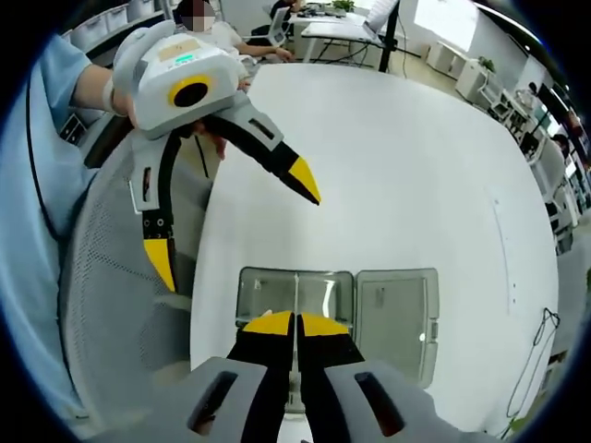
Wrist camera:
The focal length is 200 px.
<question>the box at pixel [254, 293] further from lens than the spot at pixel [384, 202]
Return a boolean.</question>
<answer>false</answer>
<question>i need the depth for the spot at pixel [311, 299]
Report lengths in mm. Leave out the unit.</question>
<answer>218</answer>
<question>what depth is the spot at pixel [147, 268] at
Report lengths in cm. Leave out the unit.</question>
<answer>19.8</answer>
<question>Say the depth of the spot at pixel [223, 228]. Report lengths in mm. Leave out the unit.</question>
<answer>256</answer>
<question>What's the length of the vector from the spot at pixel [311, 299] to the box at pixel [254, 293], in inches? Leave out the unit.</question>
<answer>2.7</answer>
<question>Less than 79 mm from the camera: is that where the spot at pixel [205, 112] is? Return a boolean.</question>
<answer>false</answer>
